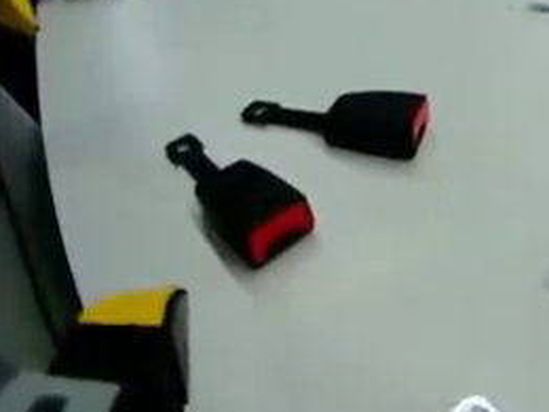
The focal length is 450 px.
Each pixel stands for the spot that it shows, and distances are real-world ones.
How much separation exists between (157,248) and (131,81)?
0.829ft

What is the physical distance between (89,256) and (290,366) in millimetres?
158

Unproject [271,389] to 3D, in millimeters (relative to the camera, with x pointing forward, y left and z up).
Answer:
(212, 7, -93)

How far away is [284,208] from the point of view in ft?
0.84

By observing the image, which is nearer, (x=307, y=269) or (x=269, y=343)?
(x=269, y=343)

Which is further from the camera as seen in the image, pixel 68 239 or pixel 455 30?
pixel 455 30

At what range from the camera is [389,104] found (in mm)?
312

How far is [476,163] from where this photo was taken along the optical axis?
11.65 inches

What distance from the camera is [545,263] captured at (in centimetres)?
22.5

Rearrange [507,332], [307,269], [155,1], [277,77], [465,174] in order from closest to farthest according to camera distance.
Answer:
[507,332]
[307,269]
[465,174]
[277,77]
[155,1]

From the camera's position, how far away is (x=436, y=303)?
0.23 meters

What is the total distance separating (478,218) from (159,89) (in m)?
0.34

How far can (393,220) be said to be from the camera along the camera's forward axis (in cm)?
27.4

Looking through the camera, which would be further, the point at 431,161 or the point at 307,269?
the point at 431,161

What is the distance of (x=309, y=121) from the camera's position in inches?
13.92

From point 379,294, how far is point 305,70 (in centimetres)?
26.4

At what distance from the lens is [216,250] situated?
283mm

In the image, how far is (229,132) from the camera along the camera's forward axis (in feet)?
1.22

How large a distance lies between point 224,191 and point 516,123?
235 mm

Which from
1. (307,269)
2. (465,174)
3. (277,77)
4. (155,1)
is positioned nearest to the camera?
(307,269)

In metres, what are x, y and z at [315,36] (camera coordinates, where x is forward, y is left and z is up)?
(0.486, -0.043, 0.193)

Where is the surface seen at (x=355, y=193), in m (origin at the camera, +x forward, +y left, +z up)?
(0.298, -0.055, 0.008)
